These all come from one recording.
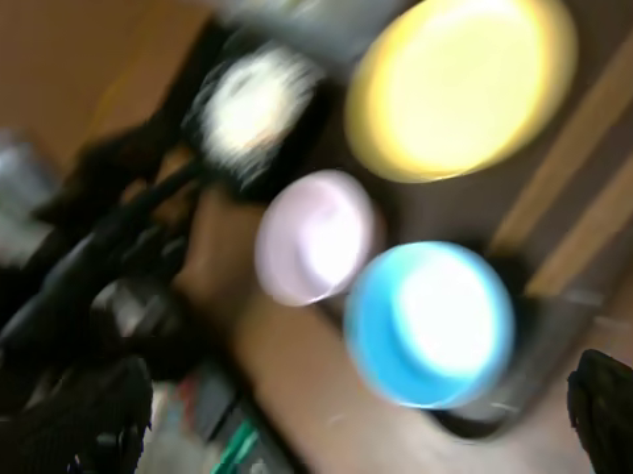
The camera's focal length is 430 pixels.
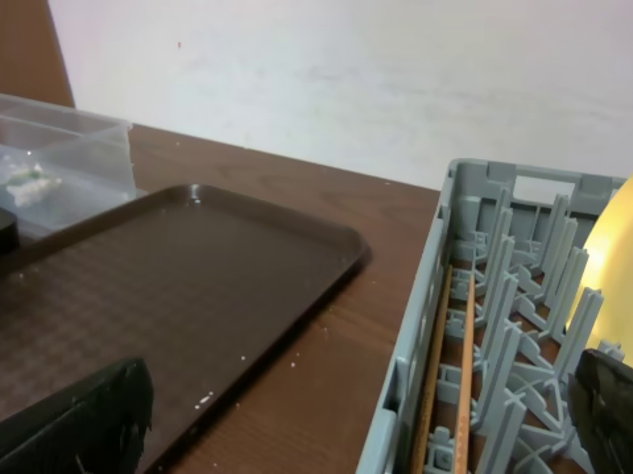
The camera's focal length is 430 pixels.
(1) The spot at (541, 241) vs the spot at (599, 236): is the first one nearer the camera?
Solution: No
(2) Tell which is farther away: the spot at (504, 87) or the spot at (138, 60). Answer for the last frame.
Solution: The spot at (138, 60) is more distant.
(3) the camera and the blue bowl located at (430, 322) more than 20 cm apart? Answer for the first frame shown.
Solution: Yes
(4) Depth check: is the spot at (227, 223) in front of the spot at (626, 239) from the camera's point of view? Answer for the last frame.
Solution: No
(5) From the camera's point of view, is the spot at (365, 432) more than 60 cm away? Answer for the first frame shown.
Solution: No
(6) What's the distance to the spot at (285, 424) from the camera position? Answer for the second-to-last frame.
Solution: 42.8 cm from the camera.
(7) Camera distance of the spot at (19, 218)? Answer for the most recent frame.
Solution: Approximately 51.8 cm.
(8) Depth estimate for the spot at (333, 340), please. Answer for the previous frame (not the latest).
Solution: The camera is 41.2 cm from the spot at (333, 340).
